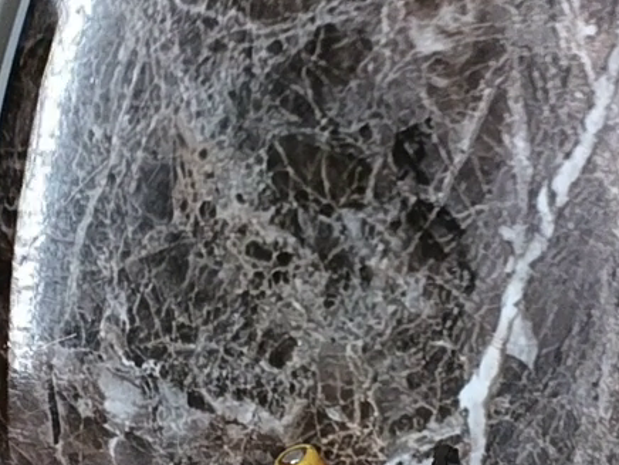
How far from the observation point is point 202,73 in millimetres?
101

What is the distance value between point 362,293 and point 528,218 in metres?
0.04

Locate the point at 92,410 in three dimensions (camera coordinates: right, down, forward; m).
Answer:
(-0.051, 0.042, 0.102)

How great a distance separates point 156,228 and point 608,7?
0.429 ft

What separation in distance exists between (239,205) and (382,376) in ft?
0.16

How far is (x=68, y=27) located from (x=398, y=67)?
0.08 m

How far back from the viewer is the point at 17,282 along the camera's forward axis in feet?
0.33

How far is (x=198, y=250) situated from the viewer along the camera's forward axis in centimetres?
10.3

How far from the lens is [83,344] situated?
10.2 cm

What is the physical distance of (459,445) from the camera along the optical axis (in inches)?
4.25

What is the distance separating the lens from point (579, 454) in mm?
111

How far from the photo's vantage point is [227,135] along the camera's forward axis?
102mm

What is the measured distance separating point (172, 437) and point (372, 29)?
10.4cm

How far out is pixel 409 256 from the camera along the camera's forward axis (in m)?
0.11

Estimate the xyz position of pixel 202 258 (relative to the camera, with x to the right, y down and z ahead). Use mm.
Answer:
(-23, 5, 103)

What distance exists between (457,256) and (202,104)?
6.6cm

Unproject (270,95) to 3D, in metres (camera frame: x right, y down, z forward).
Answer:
(-0.009, -0.030, 0.103)

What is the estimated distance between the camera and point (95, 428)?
0.335 feet
